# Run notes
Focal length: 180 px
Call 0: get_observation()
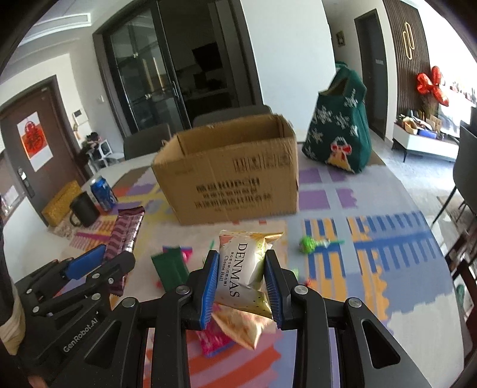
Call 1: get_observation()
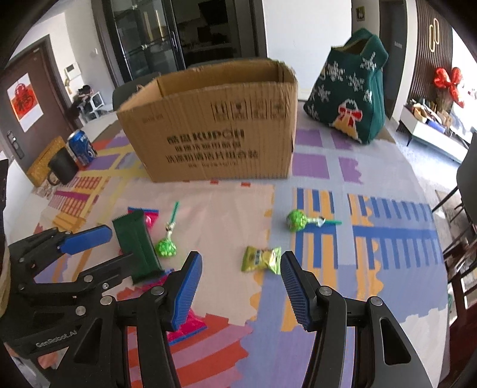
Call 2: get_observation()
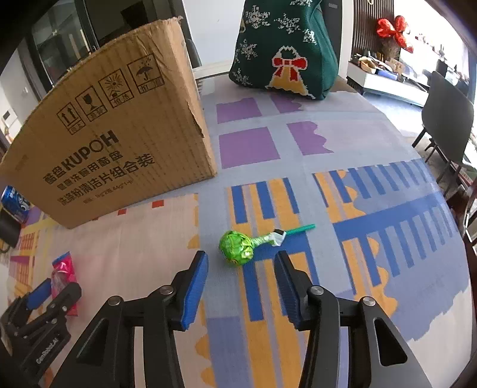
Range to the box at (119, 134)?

Approximately 10.3 centimetres.

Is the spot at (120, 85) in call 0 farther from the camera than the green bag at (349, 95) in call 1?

Yes.

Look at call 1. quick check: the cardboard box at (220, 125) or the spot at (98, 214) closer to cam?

The cardboard box at (220, 125).

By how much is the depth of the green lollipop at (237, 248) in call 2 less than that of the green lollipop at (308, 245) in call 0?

13.1 centimetres.

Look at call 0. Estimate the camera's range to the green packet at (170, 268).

Approximately 24.5 centimetres.

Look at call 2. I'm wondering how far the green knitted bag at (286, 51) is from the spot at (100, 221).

Approximately 32.1 centimetres.

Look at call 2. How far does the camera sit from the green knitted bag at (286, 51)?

Approximately 17.7 centimetres.

